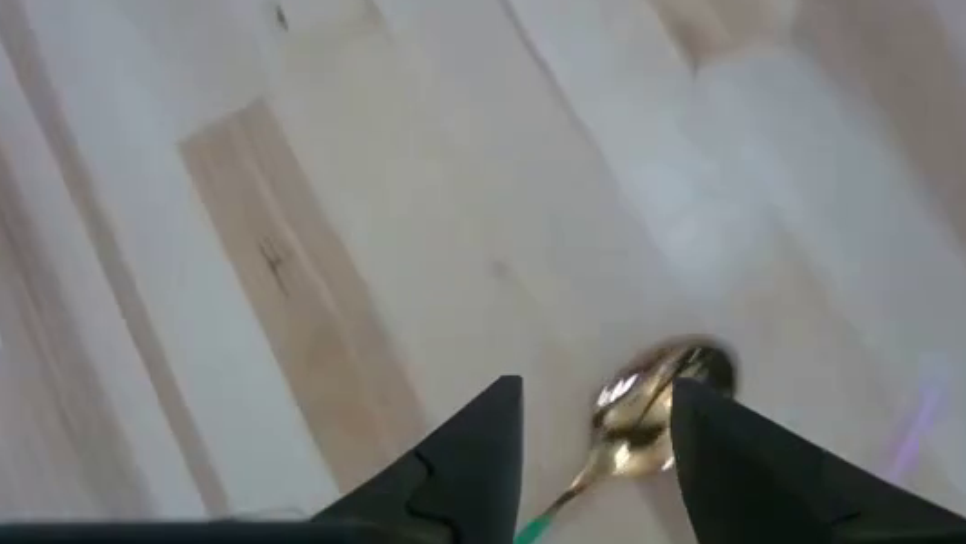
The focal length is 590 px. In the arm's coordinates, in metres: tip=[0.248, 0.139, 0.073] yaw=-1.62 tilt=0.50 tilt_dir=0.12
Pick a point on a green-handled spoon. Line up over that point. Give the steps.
Green-handled spoon: pixel (647, 407)
Spot straight below the gripper: (598, 392)
Error right in the picture ≈ 0.016 m
Error up in the picture ≈ -0.005 m
Picture right, in the arm's axes = (cos(yaw), sin(yaw)) = (cos(-1.62), sin(-1.62)) = (-0.049, -0.999)
Picture up, in the arm's axes = (-sin(yaw), cos(yaw)) = (0.999, -0.049)
Move = error right × picture right + error up × picture up = 0.016 × (-0.049, -0.999) + (-0.005) × (0.999, -0.049) = (-0.006, -0.016) m
Target = tip + move = (0.248, 0.139) + (-0.006, -0.016) = (0.242, 0.123) m
Length of the move = √((-0.006)² + (-0.016)²) = 0.017 m
Already lined up (within 0.02 m)? 0.017 < 0.02, so yes
